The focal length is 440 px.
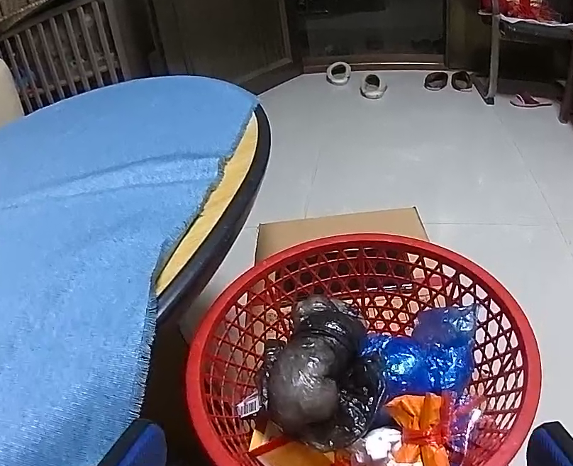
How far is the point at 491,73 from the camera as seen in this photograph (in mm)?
1894

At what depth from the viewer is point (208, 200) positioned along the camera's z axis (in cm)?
37.7

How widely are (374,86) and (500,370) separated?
214.4 cm

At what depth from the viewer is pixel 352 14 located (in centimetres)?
260.4

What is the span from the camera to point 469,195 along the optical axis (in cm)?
139.5

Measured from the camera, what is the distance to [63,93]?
2.192m

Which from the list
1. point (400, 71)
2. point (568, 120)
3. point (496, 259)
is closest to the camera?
point (496, 259)

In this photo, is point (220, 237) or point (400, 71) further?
point (400, 71)

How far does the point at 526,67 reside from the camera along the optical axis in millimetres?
2275

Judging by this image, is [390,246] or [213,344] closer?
[213,344]

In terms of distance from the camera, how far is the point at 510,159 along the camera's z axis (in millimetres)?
1558

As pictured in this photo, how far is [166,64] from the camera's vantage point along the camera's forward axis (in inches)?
76.43

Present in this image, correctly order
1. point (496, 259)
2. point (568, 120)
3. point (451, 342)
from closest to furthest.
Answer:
point (451, 342), point (496, 259), point (568, 120)

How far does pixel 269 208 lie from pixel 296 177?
0.686ft

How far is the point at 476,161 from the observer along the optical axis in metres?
1.570

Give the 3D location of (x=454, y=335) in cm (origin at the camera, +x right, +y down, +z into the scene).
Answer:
(13.5, 8.1, 32.4)

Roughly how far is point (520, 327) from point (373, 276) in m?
0.144

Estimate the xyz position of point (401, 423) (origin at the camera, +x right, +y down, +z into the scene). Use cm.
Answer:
(8.2, 13.7, 28.7)

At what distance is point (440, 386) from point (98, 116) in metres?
0.649

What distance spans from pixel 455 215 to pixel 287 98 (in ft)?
4.400

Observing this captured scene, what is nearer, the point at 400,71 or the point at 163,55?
the point at 163,55

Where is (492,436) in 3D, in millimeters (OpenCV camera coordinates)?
(142, 140, 255)

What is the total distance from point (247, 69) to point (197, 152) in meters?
2.098
